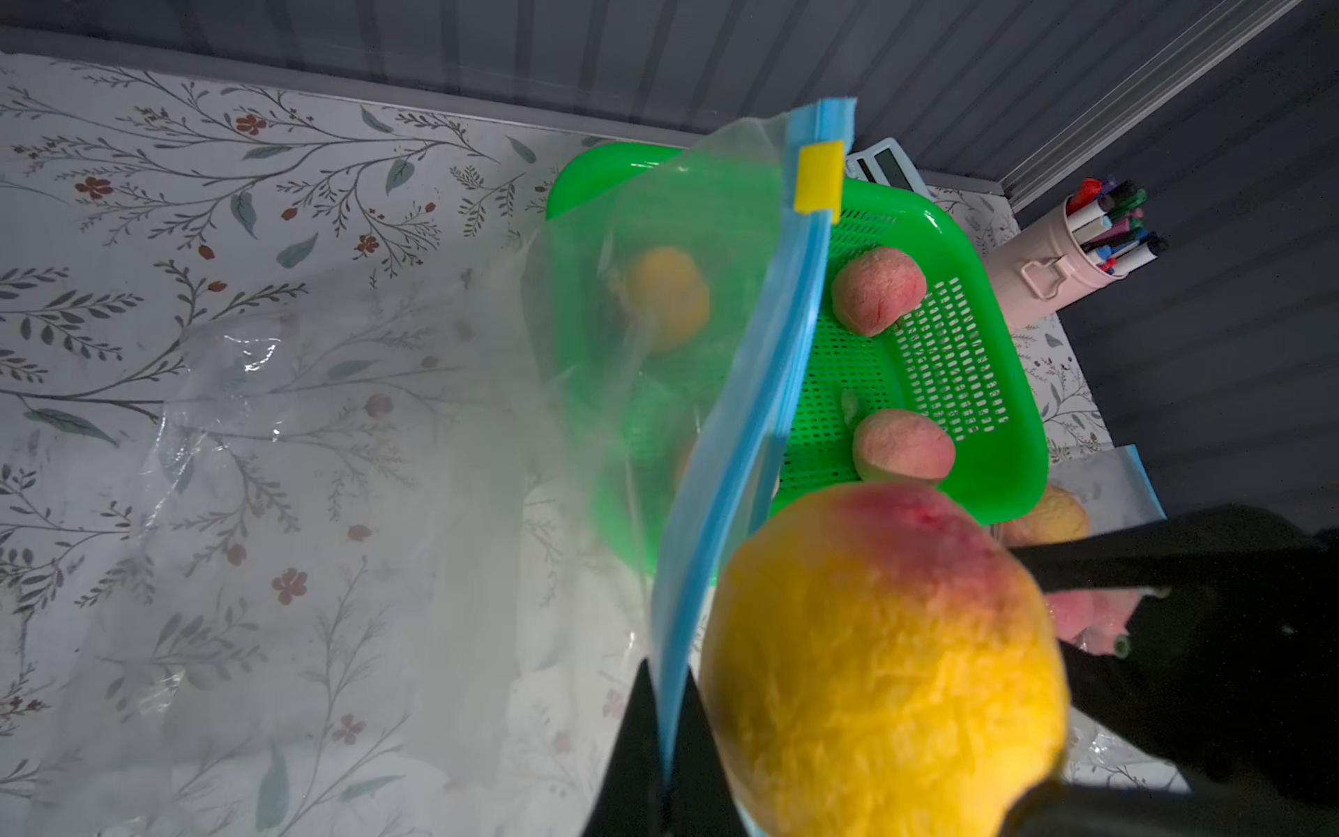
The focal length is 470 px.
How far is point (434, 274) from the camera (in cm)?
33.8
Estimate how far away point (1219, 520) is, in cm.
10.6
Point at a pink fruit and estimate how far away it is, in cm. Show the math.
Location: (881, 280)
Opposite edges: (854, 259), (896, 319)
Span in pixels = sqrt((896 - 854)^2 + (319 - 259)^2) = 73 px
Actual span ≈ 6.1 cm
Distance from the camera = focal length * actual span / span in pixels = 470 * 6.1 / 73 = 39.3 cm
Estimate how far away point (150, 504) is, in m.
0.25
